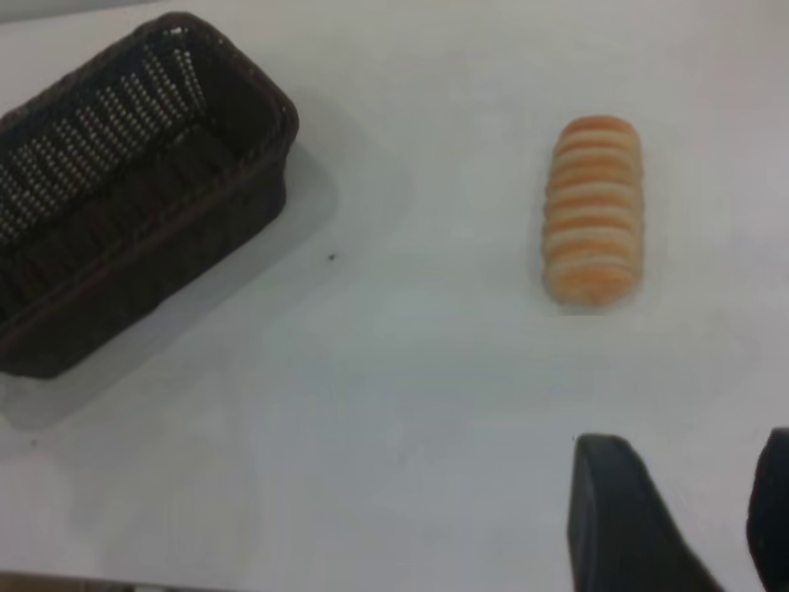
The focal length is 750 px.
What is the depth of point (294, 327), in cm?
53.5
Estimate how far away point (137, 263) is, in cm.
48.1
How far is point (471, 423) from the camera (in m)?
0.467
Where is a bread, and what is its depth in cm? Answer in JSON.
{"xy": [593, 231], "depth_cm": 47.4}
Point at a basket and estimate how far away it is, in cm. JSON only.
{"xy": [141, 169], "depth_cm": 60.0}
